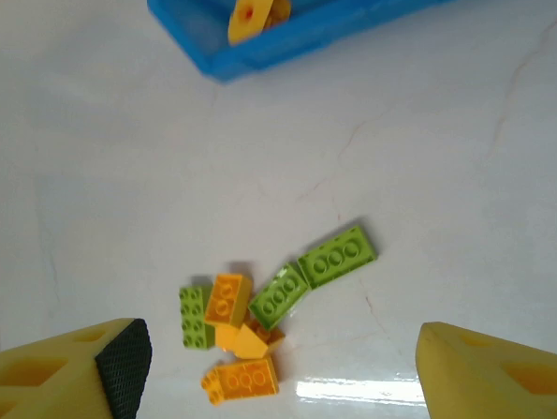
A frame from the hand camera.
Of the spot at x=0, y=291 and the orange brick at x=245, y=379, the one farther from the camera is the spot at x=0, y=291.
By my estimate, the spot at x=364, y=301 is 30.7 cm from the camera.
Measured point to point, the spot at x=157, y=390 and the orange brick at x=245, y=379 are 15.1 cm apart.
Measured from the camera, the spot at x=157, y=390 is 43.2 cm away.
A straight line from the spot at x=458, y=250 to the spot at x=364, y=301 would be 8.4 cm long.
A straight line from the spot at x=365, y=240 to the spot at x=300, y=217 would be 6.7 cm long.
